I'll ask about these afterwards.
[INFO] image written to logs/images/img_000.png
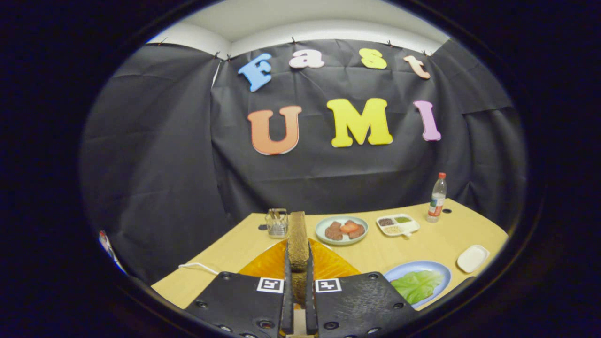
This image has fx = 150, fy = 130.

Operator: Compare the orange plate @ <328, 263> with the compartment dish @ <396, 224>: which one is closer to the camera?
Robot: The orange plate is the nearer one.
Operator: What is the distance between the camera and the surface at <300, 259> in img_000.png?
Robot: The surface at <300, 259> in img_000.png sits about 3.6 inches away.
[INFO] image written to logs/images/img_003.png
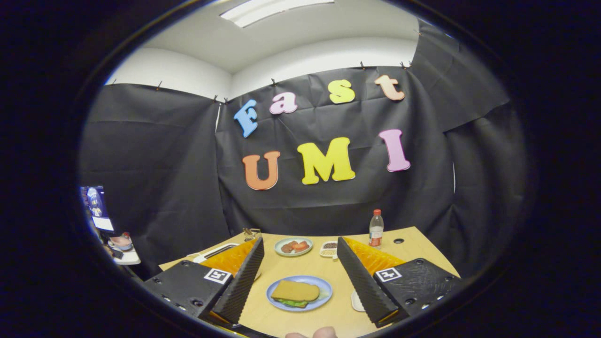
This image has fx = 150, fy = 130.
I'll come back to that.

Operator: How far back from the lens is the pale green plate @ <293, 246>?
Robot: Depth: 27.4 inches.
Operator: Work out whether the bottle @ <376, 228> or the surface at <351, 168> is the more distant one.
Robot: The surface at <351, 168>, by depth.
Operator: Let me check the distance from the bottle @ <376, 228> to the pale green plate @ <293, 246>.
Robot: Approximately 16.8 inches.
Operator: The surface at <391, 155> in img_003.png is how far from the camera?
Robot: About 34.0 inches from the camera.
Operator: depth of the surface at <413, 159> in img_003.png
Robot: Depth: 32.1 inches.
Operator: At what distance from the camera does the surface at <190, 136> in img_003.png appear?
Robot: The surface at <190, 136> in img_003.png sits about 37.0 inches away.
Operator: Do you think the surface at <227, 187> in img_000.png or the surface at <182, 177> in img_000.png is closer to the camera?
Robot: Looks like the surface at <182, 177> in img_000.png.
